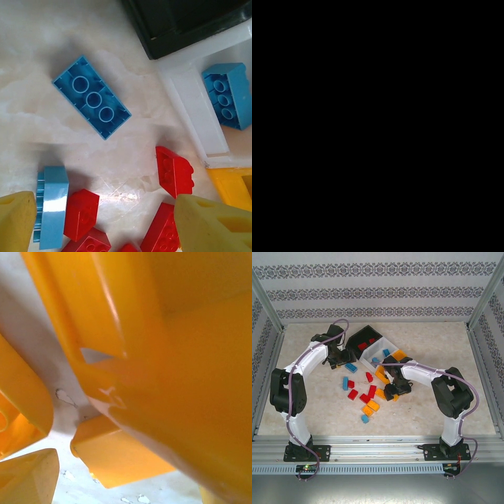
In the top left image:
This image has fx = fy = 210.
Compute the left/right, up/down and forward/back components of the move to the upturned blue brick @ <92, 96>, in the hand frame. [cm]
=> left: 1.1 centimetres, up: 2.1 centimetres, forward: 9.1 centimetres
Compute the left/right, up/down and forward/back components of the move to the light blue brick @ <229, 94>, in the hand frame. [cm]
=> right: 11.8 centimetres, up: 1.5 centimetres, forward: 12.0 centimetres
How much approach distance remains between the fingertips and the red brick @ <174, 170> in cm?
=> approx. 8.8 centimetres
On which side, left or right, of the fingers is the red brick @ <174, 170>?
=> right
